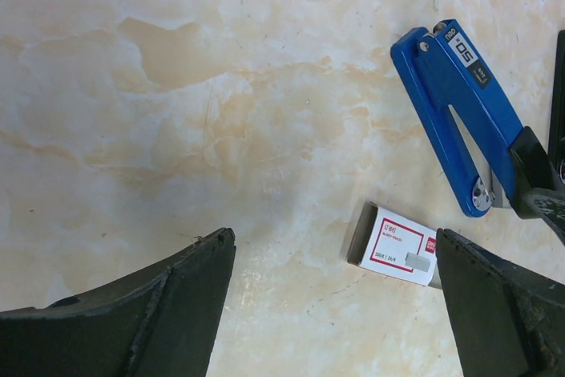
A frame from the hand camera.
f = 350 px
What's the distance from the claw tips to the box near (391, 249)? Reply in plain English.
It's 7.7 cm.

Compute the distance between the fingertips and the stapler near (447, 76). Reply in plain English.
Approximately 12.5 cm.

